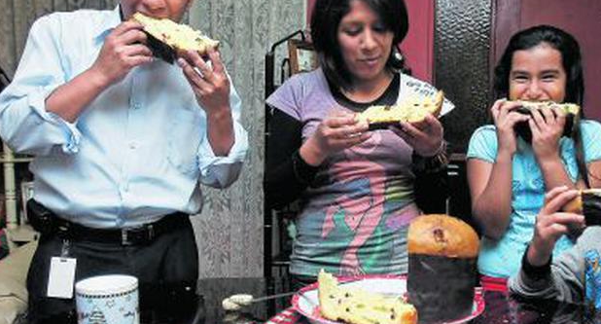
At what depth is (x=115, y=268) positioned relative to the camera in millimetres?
1399

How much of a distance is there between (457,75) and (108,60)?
276 cm

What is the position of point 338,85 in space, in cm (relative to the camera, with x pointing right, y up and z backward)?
(11, 21, -156)

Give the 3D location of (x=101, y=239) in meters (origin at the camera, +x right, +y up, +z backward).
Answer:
(-0.47, -0.18, -1.41)

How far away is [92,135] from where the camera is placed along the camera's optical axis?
145 cm

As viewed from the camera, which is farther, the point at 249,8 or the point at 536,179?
the point at 249,8

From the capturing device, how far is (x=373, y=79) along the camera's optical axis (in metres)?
1.55

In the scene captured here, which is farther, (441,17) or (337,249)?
(441,17)

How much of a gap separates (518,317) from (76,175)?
1.06 m

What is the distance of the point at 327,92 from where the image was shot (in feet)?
5.09

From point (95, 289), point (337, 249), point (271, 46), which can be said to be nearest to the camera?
point (95, 289)

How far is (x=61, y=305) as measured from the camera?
4.42 feet

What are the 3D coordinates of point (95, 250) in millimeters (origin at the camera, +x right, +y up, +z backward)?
(-478, -207, -1401)

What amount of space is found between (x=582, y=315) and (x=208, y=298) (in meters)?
0.75

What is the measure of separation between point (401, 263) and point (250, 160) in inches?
104

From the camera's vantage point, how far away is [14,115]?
4.48 ft

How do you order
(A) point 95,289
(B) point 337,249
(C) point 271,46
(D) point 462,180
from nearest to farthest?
(A) point 95,289 → (B) point 337,249 → (D) point 462,180 → (C) point 271,46

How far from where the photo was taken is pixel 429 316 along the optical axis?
3.14 ft

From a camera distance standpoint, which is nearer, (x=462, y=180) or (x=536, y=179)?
(x=536, y=179)

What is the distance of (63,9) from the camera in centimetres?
447

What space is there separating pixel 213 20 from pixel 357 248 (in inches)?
117

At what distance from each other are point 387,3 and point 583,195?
718 millimetres

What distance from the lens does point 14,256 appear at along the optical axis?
327 cm
